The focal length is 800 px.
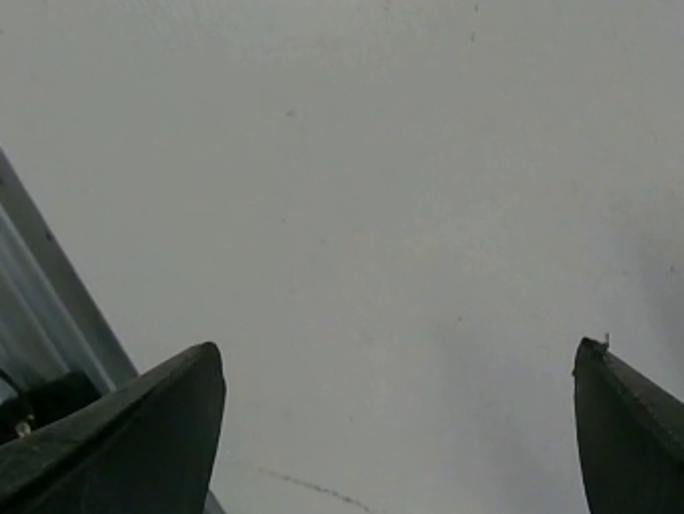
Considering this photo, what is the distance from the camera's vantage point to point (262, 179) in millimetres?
340

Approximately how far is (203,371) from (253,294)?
0.219m

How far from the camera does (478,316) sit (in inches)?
12.88

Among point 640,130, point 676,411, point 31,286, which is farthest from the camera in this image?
point 31,286

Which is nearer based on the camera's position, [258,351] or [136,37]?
[136,37]

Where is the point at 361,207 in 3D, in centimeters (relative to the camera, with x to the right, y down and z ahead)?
(0.8, -2.0, 32.9)

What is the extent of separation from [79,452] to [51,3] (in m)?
0.295

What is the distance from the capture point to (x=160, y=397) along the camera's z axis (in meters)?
0.120

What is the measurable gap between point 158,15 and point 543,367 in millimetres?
214

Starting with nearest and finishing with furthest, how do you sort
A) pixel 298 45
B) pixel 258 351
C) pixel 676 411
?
pixel 676 411
pixel 298 45
pixel 258 351

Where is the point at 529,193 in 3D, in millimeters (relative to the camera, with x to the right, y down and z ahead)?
(73, -25, 303)

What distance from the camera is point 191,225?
35.9cm

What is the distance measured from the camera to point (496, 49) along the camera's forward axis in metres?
0.290

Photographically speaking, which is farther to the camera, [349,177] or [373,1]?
[349,177]

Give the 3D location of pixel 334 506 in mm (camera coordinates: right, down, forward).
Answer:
(-3, 121, 385)

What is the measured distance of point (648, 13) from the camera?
268mm

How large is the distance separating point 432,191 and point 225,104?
93mm

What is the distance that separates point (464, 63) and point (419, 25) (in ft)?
0.072

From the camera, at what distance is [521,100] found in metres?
0.293

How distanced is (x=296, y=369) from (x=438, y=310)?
0.247ft

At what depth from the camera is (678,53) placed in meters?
0.269

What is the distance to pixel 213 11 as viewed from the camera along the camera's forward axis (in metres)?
0.323

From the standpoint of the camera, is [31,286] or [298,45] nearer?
[298,45]
